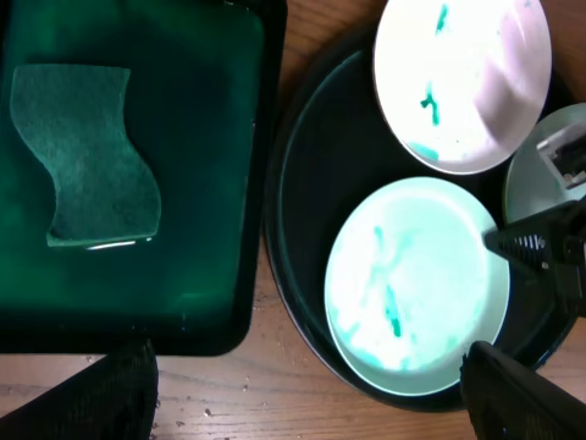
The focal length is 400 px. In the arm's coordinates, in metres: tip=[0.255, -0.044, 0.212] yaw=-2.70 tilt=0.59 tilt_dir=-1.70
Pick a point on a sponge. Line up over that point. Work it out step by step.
Sponge: at (67, 95)
Spot straight below the gripper: (209, 272)
Gap right in the image: about -0.098 m
Gap up in the image: about 0.122 m
Image right, in the arm's axes = (cos(yaw), sin(yaw)) = (cos(-2.70), sin(-2.70)) = (-0.904, -0.427)
Image up, in the arm's axes = (-sin(yaw), cos(yaw)) = (0.427, -0.904)
Move = gap right * image right + gap up * image up = -0.098 * (-0.904, -0.427) + 0.122 * (0.427, -0.904) = (0.141, -0.068) m
Target = tip + move = (0.255, -0.044) + (0.141, -0.068) = (0.396, -0.112) m
Distance to move = sqrt(0.141^2 + (-0.068)^2) = 0.157 m
Lined up before the move (within 0.02 m)? 0.157 >= 0.02, so no
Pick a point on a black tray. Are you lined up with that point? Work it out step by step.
Black tray: at (341, 157)
Spot straight below the gripper: (209, 272)
Gap right in the image: about 0.105 m
Gap up in the image: about 0.095 m
Image right, in the arm's axes = (cos(yaw), sin(yaw)) = (cos(-2.70), sin(-2.70)) = (-0.904, -0.427)
Image up, in the arm's axes = (-sin(yaw), cos(yaw)) = (0.427, -0.904)
Move = gap right * image right + gap up * image up = 0.105 * (-0.904, -0.427) + 0.095 * (0.427, -0.904) = (-0.054, -0.131) m
Target = tip + move = (0.255, -0.044) + (-0.054, -0.131) = (0.201, -0.175) m
Distance to move = sqrt((-0.054)^2 + (-0.131)^2) = 0.142 m
Lined up (within 0.02 m)? 0.142 >= 0.02, so no
